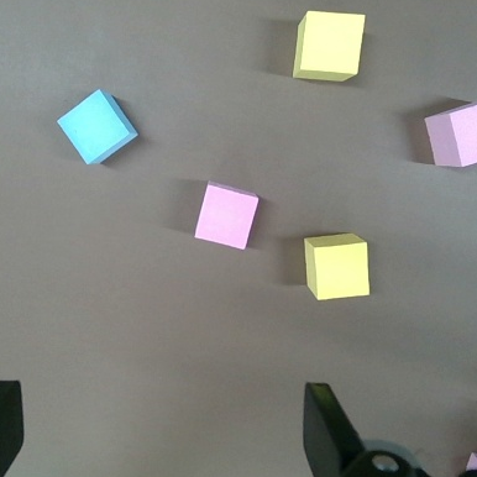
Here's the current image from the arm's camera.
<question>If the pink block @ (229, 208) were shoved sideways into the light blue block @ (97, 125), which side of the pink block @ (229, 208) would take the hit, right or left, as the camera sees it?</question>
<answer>left</answer>
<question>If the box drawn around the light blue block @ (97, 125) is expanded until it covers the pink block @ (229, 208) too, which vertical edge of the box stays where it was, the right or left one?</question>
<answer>left</answer>
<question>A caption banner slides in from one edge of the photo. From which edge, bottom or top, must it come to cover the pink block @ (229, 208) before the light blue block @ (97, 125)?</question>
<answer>bottom</answer>
